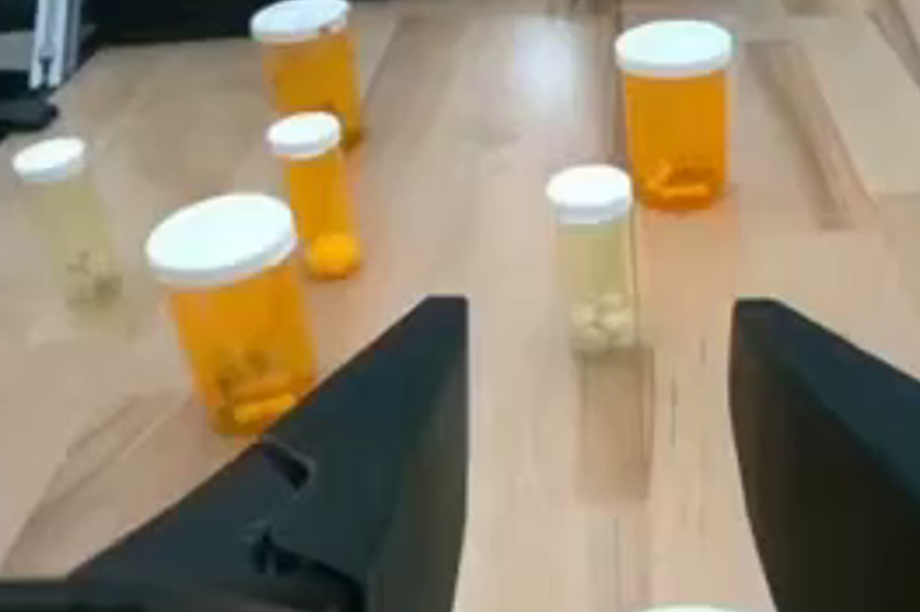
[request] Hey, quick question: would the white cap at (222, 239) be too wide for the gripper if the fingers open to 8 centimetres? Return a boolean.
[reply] false
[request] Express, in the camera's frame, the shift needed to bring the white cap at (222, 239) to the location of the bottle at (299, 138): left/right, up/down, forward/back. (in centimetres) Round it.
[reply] right by 1, up by 3 and forward by 7
